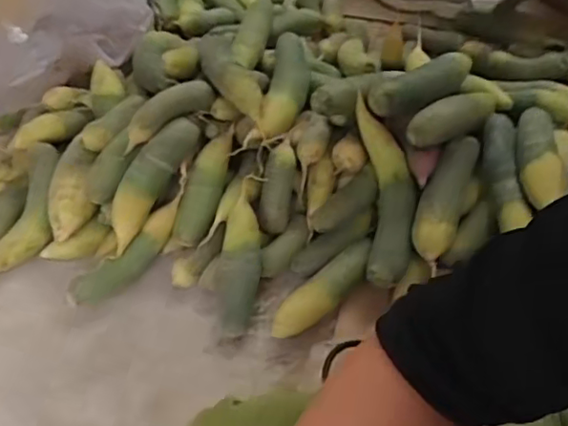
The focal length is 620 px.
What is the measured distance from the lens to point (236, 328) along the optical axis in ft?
3.130

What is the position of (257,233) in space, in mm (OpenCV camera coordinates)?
(-43, 34, 1015)

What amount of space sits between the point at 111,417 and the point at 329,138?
1.783 feet

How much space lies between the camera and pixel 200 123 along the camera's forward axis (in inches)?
40.90

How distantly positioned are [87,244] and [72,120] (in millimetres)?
252

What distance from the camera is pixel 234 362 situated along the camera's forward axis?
3.057 feet

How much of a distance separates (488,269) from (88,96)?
1030 millimetres

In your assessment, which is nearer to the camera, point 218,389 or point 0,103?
point 218,389

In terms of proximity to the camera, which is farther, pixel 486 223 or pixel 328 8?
pixel 328 8

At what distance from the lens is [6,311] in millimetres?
1027

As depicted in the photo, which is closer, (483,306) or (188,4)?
(483,306)

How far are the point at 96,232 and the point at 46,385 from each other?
258mm

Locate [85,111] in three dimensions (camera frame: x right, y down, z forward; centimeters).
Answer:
(-36.9, -18.9, 117.3)

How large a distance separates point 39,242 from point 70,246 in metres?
0.064

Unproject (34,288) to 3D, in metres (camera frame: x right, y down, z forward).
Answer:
(-0.411, 0.125, 1.045)

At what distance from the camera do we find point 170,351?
963mm

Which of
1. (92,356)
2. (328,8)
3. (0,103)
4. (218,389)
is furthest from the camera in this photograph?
(328,8)

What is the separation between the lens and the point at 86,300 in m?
0.991

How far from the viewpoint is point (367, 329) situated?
3.104 ft

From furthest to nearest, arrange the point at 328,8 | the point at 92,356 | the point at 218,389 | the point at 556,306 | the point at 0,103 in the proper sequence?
the point at 328,8, the point at 0,103, the point at 92,356, the point at 218,389, the point at 556,306

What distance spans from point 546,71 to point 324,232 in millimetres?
517

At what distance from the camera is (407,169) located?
0.964m

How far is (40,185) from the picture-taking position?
1064 millimetres
